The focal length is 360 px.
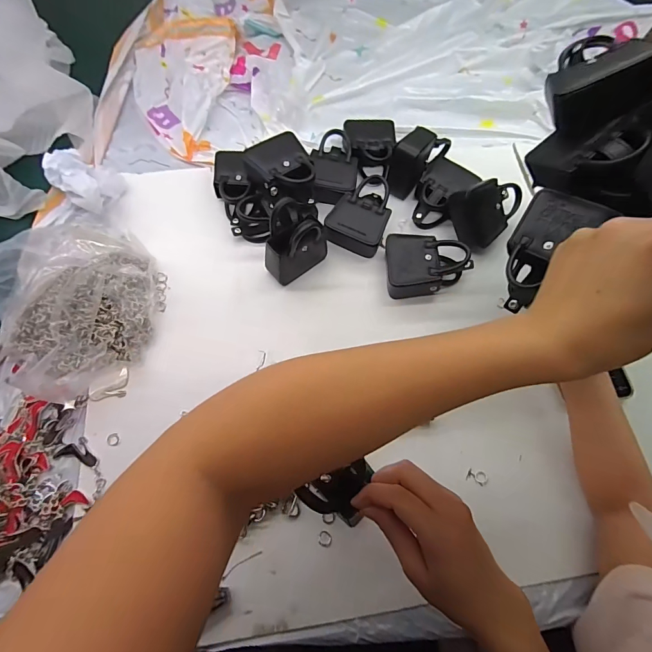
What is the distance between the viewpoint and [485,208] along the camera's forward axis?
46.6cm

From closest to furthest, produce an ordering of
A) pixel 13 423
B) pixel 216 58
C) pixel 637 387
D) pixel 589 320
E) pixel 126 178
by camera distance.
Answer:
pixel 589 320 < pixel 13 423 < pixel 637 387 < pixel 126 178 < pixel 216 58

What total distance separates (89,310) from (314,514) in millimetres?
336

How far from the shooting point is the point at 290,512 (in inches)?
14.21

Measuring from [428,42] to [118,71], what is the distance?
0.532m

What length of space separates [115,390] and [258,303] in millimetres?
189

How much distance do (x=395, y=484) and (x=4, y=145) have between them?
0.647 m

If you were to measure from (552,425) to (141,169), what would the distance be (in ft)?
2.087

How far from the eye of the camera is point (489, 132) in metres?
0.584

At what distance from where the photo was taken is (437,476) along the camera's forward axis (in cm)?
38.1

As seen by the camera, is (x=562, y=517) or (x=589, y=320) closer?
(x=589, y=320)

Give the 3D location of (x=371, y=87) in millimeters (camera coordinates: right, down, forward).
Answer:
(75, -390, 593)

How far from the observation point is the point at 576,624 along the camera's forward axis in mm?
333

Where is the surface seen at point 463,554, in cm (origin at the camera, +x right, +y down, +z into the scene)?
(9.7, 16.1, 25.6)

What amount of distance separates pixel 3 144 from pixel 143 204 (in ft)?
0.655

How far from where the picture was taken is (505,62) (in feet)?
2.062

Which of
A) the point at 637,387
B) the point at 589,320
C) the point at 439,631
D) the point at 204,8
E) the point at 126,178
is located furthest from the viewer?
the point at 204,8

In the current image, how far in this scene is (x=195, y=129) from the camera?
55.3 centimetres

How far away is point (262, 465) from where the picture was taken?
0.200m

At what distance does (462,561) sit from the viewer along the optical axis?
0.834 feet

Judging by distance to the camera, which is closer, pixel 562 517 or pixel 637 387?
pixel 562 517

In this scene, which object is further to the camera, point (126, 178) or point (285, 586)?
point (126, 178)

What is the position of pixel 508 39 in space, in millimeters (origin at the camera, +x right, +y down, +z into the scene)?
(318, -497, 630)
